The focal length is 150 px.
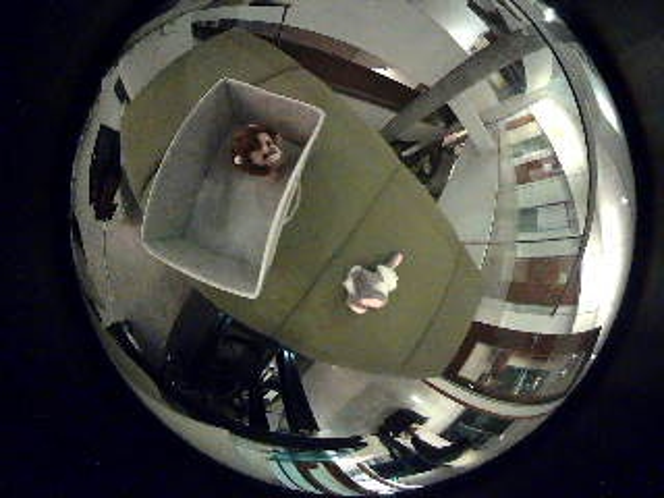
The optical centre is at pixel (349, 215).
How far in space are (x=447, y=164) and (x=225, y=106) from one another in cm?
593.5

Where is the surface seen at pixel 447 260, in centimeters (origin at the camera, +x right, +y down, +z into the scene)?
(45.5, 23.1, 63.8)

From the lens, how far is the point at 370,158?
0.524m

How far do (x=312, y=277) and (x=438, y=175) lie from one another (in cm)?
548.4

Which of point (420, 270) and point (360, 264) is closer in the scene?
point (360, 264)

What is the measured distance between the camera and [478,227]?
2345 millimetres

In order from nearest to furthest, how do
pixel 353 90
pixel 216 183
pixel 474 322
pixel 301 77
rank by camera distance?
pixel 216 183
pixel 301 77
pixel 474 322
pixel 353 90

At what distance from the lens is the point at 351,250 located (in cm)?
45.0

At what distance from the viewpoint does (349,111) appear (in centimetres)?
51.7

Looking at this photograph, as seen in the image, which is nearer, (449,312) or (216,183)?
(216,183)

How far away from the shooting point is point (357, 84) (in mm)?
3590

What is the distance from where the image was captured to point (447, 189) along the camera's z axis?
154.00 inches

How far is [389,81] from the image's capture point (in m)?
3.720

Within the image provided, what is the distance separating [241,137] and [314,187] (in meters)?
0.228

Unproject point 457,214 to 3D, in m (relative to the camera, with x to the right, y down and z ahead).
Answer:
(2.359, 0.076, 2.997)

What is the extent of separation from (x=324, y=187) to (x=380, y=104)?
185.88 inches

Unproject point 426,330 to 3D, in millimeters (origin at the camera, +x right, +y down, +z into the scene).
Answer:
(340, 536, 536)

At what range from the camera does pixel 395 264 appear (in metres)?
0.459

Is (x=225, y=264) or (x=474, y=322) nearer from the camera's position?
(x=225, y=264)

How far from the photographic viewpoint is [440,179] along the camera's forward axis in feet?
14.853

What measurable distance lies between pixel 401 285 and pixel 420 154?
5394mm

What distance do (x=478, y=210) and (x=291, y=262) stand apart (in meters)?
3.547

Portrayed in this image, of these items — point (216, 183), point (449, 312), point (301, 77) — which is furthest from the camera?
point (449, 312)
